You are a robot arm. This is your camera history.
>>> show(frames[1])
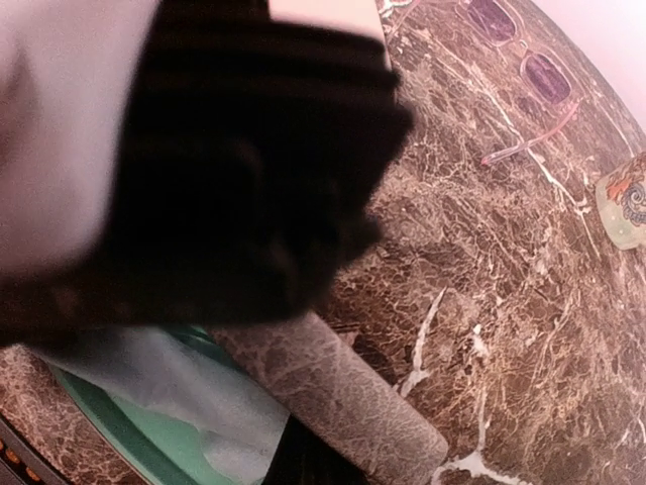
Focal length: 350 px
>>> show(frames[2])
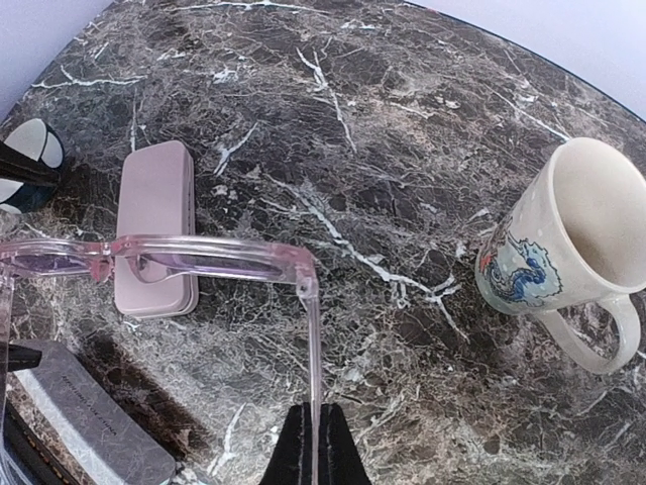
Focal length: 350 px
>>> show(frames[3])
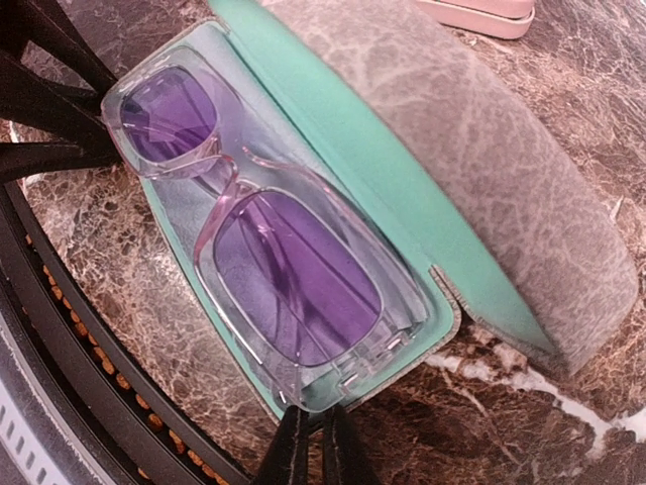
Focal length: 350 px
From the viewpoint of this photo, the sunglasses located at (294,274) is 9.0 centimetres away.
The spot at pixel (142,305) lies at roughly 12.7 centimetres from the camera.
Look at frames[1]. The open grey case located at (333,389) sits 6.0 centimetres from the camera.
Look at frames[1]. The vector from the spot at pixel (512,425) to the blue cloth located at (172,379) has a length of 18.4 centimetres.
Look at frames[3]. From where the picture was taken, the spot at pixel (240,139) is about 10.0 centimetres away.
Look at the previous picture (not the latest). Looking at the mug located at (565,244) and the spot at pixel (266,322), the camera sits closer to the mug located at (565,244).
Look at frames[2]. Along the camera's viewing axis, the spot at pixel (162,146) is 30.5 centimetres out.
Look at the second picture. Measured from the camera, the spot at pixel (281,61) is 37.0 centimetres away.
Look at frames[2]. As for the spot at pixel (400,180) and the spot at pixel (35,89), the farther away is the spot at pixel (35,89).
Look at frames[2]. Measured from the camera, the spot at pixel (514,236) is 19.0 centimetres away.
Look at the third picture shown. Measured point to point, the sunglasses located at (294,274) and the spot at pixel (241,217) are 2.2 centimetres apart.
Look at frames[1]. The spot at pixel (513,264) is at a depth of 19.1 centimetres.
